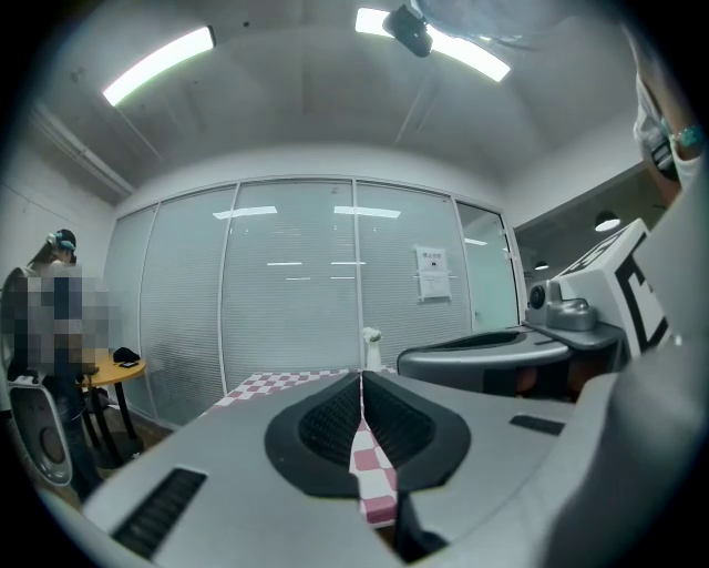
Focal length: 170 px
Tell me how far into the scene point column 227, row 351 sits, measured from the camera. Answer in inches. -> Approx. 41.0 inches.
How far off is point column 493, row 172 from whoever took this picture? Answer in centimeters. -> Approx. 184.2 centimeters.
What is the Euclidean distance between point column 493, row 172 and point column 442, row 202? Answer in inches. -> Approx. 59.1 inches.
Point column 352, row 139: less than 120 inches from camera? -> Yes.
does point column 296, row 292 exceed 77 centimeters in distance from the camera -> Yes.
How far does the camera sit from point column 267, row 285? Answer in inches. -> Approx. 46.0 inches.
